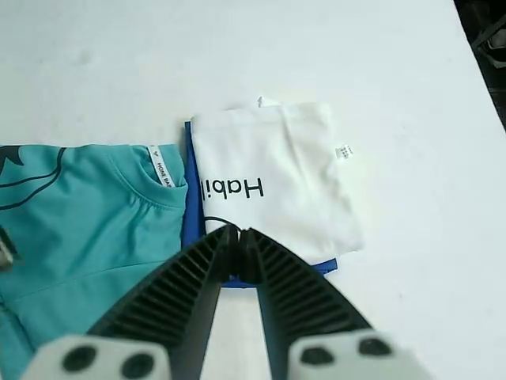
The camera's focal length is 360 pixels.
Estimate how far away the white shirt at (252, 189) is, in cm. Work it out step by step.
Actual size ≈ 13.1 cm
Edges: (201, 198), (337, 176)
Size in the image = √((337 - 201)² + (198 - 176)²) = 138 px
Distance = focal length · actual size / size in the image = 360 · 13.1 / 138 = 34.2 cm
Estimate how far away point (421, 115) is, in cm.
45.7
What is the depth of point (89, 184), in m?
0.30
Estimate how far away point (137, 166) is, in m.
0.32
